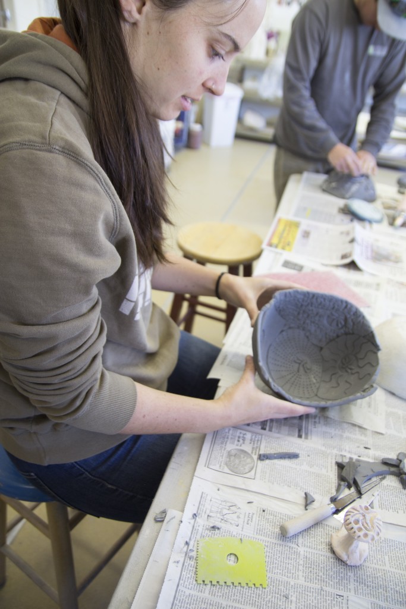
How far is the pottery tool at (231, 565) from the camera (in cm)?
58.9
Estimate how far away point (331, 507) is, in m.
0.655
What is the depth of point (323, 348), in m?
0.958
